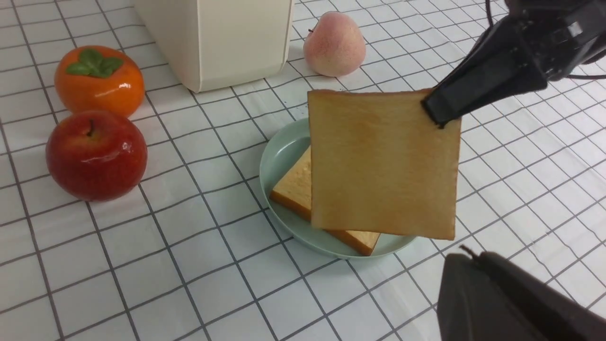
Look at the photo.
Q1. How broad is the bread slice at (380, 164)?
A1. 4.3in

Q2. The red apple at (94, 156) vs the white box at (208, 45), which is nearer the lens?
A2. the red apple

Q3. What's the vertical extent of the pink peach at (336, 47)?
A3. 3.1in

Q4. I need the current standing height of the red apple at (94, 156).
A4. 2.9in

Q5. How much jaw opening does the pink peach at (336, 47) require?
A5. 3.0in

